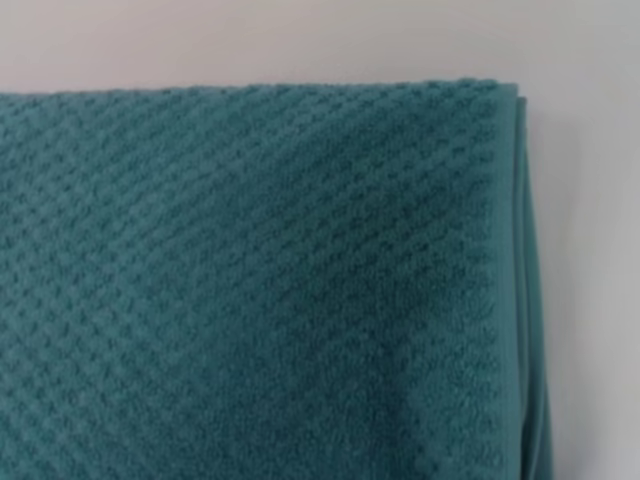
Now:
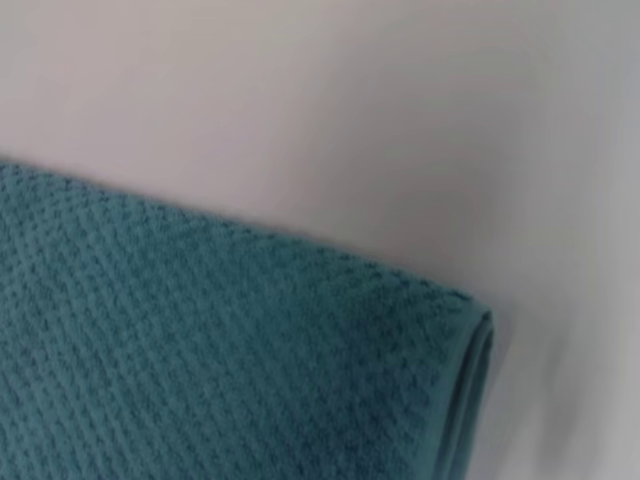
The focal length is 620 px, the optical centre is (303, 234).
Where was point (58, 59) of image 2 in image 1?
[57, 35]
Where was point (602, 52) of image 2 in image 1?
out of view
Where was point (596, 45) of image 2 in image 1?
out of view
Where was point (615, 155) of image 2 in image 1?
out of view
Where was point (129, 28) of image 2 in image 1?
[156, 19]
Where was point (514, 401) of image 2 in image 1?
out of view
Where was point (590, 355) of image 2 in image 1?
out of view
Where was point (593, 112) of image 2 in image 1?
out of view
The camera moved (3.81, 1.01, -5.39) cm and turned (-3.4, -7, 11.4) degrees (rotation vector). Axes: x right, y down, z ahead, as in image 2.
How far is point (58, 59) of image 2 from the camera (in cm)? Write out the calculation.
In image 1: (57, 35)
Lens distortion: small
With the camera's turn undone = (57, 35) rotated by (3.4, 7, -11.4) degrees = (100, 48)
Disparity in x = 100 - 58 = 42 px
Pixels from centre = 100 - 303 = -203 px
Depth = (focal length * move right - pixels from centre * move ahead) / disparity = (620 * 3.81 - (-203) * (-5.39)) / 42 = (2362.2 - 1094.17) / 42 = 1268.03 / 42 = 30.2 cm
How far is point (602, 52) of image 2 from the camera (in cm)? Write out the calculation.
In image 1: out of view, so can't triangulate
Estimated depth: about 24.7 cm
